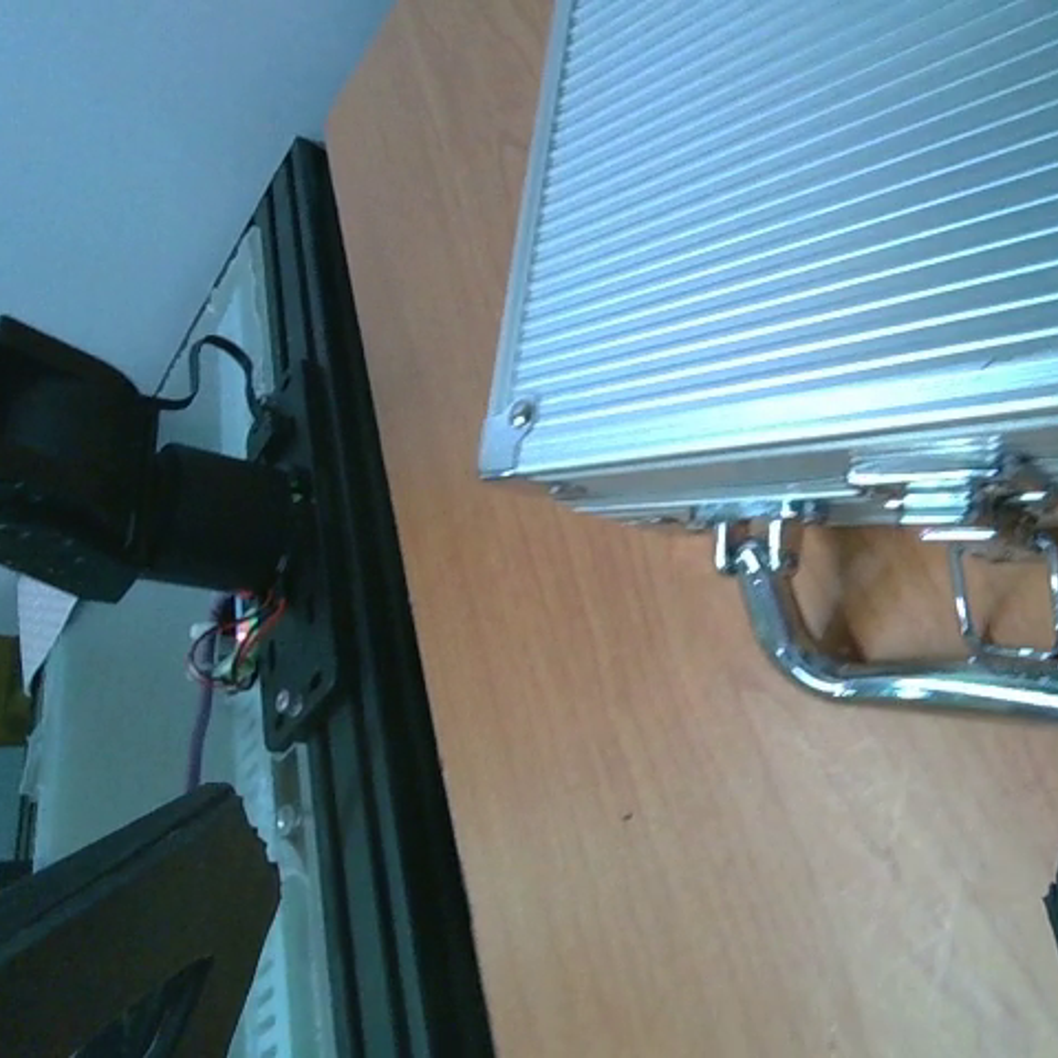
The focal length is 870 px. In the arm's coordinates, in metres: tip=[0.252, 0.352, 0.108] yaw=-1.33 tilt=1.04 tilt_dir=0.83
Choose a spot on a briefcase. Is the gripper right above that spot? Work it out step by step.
Briefcase: at (933, 221)
Going straight down, the gripper lands at: (1012, 839)
Error right in the picture ≈ 0.025 m (measured in the arm's xy plane; from this camera angle, the point appears left of the landing spot)
Error up in the picture ≈ 0.090 m
Picture right, in the arm's axes = (cos(yaw), sin(yaw)) = (cos(-1.33), sin(-1.33)) = (0.238, -0.971)
Picture up, in the arm's axes = (-sin(yaw), cos(yaw)) = (0.971, 0.238)
Move = error right × picture right + error up × picture up = 0.025 × (0.238, -0.971) + 0.090 × (0.971, 0.238) = (0.093, -0.003) m
Target = tip + move = (0.252, 0.352) + (0.093, -0.003) = (0.345, 0.349) m
Length of the move = √(0.093² + (-0.003)²) = 0.093 m
Lined up (within 0.02 m)? 0.093 ≥ 0.02, so no
